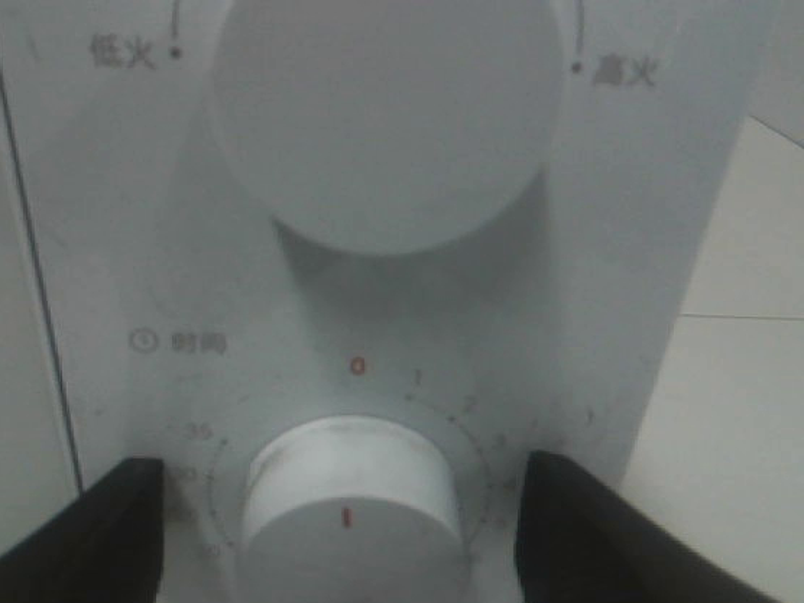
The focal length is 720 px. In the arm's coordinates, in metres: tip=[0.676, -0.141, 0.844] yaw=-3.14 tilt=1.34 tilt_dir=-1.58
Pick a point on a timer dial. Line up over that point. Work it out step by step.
Timer dial: pixel (350, 527)
Going straight down, the gripper lands at: (342, 506)
Error right in the picture: about 0.000 m
Error up in the picture: about -0.012 m
Picture right, in the arm's axes = (cos(yaw), sin(yaw)) = (cos(-3.14), sin(-3.14)) = (-1.000, -0.002)
Picture up, in the arm's axes = (-sin(yaw), cos(yaw)) = (0.002, -1.000)
Move = error right * picture right + error up * picture up = 0.000 * (-1.000, -0.002) + (-0.012) * (0.002, -1.000) = (0.000, 0.012) m
New position = tip + move = (0.676, -0.141) + (0.000, 0.012) = (0.676, -0.129) m
Length of the move = sqrt(0.000^2 + 0.012^2) = 0.012 m
Lined up to begin with (within 0.02 m)? 0.012 < 0.02, so yes
